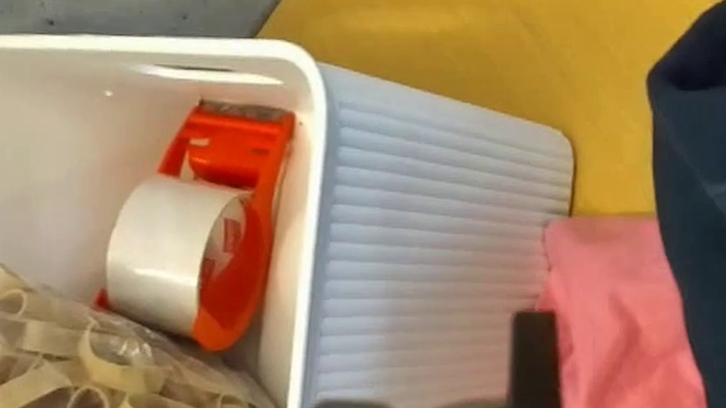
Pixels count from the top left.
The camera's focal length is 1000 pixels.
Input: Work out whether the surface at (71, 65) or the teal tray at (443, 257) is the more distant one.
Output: can't see any teal tray
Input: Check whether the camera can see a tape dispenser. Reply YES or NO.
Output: YES
